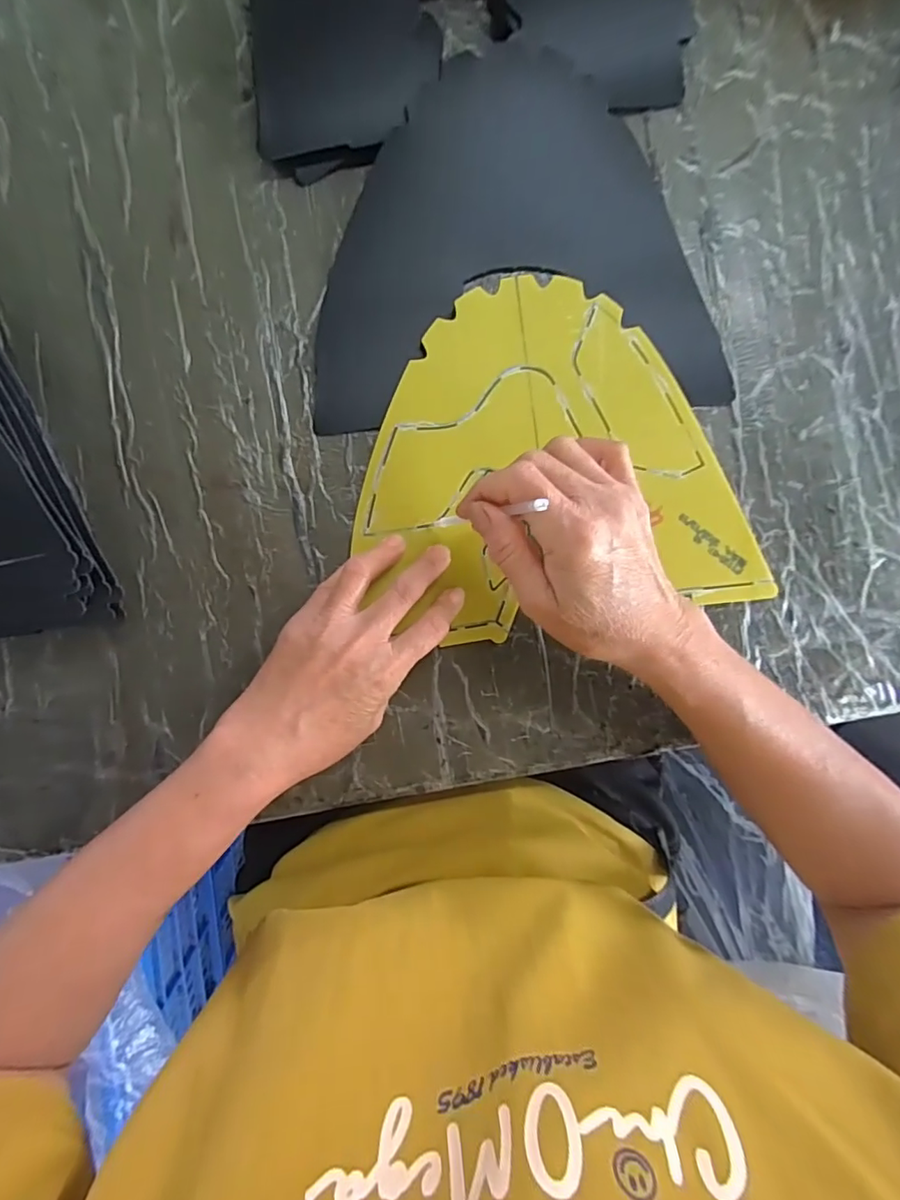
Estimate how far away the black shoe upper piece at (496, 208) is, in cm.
32.9
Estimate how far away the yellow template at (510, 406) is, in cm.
33.1
